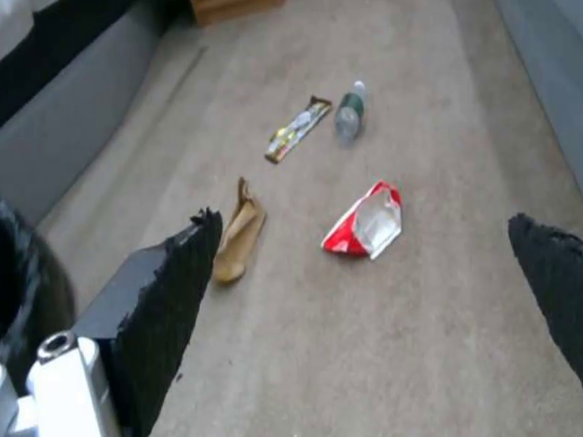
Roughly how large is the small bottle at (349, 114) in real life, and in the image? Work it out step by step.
Actual span ≈ 14.3 cm
Opposite edges: (344, 142), (355, 82)
Span in the image = √((355 − 344)² + (142 − 82)²) = 61 px
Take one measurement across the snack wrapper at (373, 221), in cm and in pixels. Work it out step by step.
Actual span ≈ 13.8 cm
Opposite edges: (343, 253), (399, 196)
Span in the image = √((399 − 343)² + (253 − 196)²) = 80 px
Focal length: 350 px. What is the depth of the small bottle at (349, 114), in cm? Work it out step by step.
Distance from the camera = focal length × actual span / span in the image = 350 × 14.3 / 61 = 82.0 cm
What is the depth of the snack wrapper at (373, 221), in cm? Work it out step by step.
Distance from the camera = focal length × actual span / span in the image = 350 × 13.8 / 80 = 60.4 cm
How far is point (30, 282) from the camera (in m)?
0.31
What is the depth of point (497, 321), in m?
0.50
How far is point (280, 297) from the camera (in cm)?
61.1
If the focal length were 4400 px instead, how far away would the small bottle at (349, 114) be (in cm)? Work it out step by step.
Distance from the camera = focal length × actual span / span in the image = 4400 × 14.3 / 61 = 1031.5 cm
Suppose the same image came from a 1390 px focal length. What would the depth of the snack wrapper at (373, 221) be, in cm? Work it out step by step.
Distance from the camera = focal length × actual span / span in the image = 1390 × 13.8 / 80 = 239.8 cm
